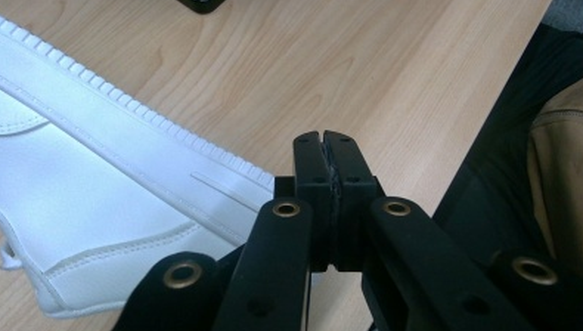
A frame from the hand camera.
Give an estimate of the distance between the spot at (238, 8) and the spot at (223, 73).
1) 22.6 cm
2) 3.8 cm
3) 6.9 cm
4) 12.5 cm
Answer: 3
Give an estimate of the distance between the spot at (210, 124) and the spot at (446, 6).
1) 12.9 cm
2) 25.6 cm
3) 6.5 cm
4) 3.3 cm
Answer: 2
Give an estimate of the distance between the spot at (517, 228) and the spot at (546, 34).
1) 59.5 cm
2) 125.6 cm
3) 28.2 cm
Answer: 3
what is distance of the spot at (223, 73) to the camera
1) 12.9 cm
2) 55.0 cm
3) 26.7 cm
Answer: 3
